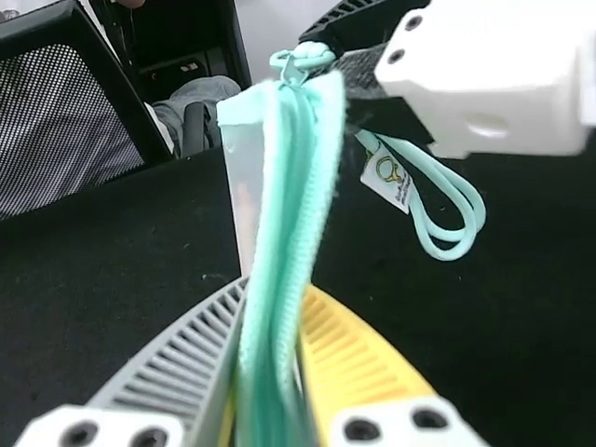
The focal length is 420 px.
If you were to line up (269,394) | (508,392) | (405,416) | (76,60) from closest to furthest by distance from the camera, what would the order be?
(405,416), (269,394), (508,392), (76,60)

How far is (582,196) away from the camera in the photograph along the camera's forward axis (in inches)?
13.54

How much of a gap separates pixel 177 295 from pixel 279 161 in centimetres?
25.0

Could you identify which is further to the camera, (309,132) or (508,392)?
(508,392)

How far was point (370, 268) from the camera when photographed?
324 mm

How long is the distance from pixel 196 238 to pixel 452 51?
0.990 ft

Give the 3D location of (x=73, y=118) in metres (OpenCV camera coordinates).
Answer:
(-0.284, -0.131, 0.562)

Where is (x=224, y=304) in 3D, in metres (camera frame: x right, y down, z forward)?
(-0.018, 0.025, 0.122)

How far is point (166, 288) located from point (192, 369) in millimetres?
255

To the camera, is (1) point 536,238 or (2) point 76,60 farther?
(2) point 76,60

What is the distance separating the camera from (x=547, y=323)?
277 mm

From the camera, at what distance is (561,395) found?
0.814ft

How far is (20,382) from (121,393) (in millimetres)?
274

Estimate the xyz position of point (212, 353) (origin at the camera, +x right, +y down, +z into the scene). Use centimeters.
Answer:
(-1.8, 3.2, 10.0)

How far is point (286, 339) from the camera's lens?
108mm

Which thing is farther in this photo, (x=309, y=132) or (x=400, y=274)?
(x=400, y=274)

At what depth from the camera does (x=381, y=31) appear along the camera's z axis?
0.186 m

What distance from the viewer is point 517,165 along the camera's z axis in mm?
378

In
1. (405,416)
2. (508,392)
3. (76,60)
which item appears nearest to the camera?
(405,416)

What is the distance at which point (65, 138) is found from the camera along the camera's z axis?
1.891 feet

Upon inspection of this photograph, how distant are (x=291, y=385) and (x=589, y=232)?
12.26 inches

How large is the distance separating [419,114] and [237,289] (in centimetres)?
7.1

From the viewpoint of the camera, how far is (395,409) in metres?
0.077
